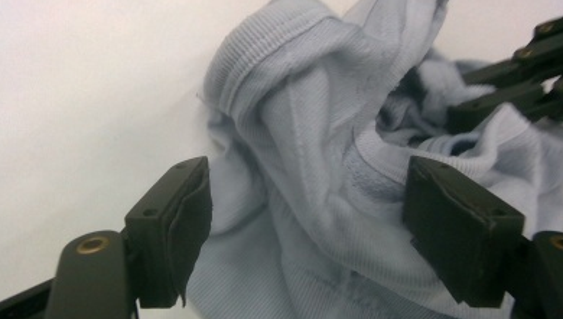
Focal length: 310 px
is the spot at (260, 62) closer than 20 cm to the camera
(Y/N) Y
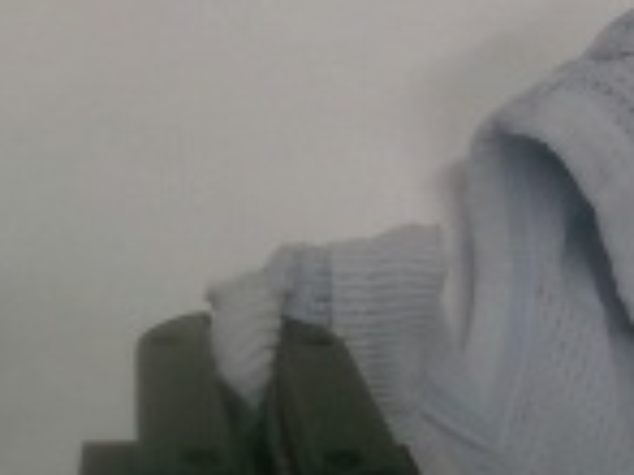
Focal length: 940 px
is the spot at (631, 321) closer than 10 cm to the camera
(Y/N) N
